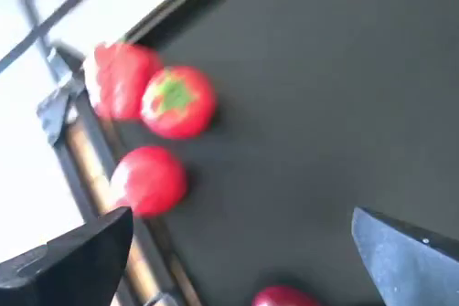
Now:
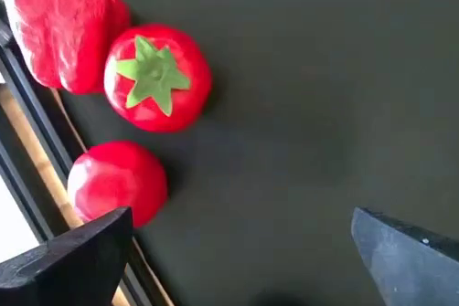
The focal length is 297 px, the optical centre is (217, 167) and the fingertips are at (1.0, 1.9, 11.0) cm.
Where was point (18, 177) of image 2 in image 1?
[79, 187]
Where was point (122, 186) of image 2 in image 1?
[152, 180]
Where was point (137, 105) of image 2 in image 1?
[163, 114]
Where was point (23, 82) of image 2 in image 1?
[89, 119]
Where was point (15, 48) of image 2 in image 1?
[86, 95]
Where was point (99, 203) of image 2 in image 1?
[134, 192]
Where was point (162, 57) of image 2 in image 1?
[181, 83]
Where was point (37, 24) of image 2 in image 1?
[105, 71]
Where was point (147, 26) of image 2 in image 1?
[174, 66]
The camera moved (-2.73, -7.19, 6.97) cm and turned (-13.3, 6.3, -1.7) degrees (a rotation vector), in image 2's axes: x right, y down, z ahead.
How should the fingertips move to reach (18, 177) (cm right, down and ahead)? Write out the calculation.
In image 1: (79, 187)
Lens distortion: small
With the camera's turn undone = (79, 187) rotated by (13.3, -6.3, 1.7) degrees = (35, 112)
Shift in y = 112 - 177 = -65 px
Pixels from centre = 112 - 167 = -55 px
Depth = (focal length × move down - pixels from centre × move ahead) / shift = (297 × (-7.19) - (-55) × 6.97) / (-65) = (-2135.43 - (-383.35)) / (-65) = -1752.08 / (-65) = 27.0 cm
Right of the camera = (x - centre x) × depth / focal length = (18 - 217) × 27.0 / 297 = -18.1 cm
Down from the camera = (y - centre y) × depth / focal length = (177 - 167) × 27.0 / 297 = 0.9 cm
From the fingertips = (right, down, depth) - fingertips = (-18.1, 0.9, 27.0) - (1.0, 1.9, 11.0) = (-19.1, -1.0, 16.0) cm
Would closing now pinch that exact spot? no
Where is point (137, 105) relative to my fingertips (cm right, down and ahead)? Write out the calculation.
In image 1: (163, 114)
Lens distortion: small
With the camera's turn undone = (163, 114) rotated by (13.3, -6.3, 1.7) degrees = (126, 33)
Shift in y = 33 - 105 = -72 px
Pixels from centre = 33 - 167 = -134 px
Depth = (focal length × move down - pixels from centre × move ahead) / shift = (297 × (-7.19) - (-134) × 6.97) / (-72) = (-2135.43 - (-933.98)) / (-72) = -1201.45 / (-72) = 16.7 cm
Right of the camera = (x - centre x) × depth / focal length = (137 - 217) × 16.7 / 297 = -4.5 cm
Down from the camera = (y - centre y) × depth / focal length = (105 - 167) × 16.7 / 297 = -3.5 cm
From the fingertips = (right, down, depth) - fingertips = (-4.5, -3.5, 16.7) - (1.0, 1.9, 11.0) = (-5.5, -5.4, 5.7) cm
Would closing now pinch that exact spot? no
